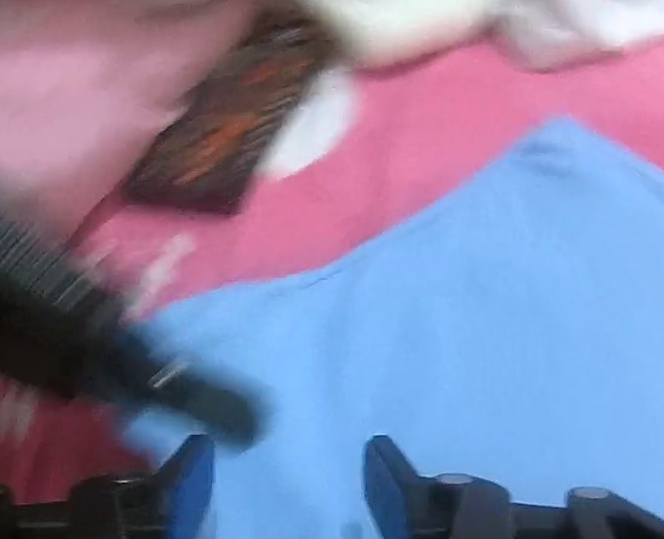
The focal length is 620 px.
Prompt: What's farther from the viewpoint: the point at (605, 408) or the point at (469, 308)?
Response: the point at (469, 308)

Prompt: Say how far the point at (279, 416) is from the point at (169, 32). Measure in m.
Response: 0.231 m

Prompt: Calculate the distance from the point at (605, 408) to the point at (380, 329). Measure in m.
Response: 0.094 m

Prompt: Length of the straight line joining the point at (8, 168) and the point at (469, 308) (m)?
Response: 0.217 m

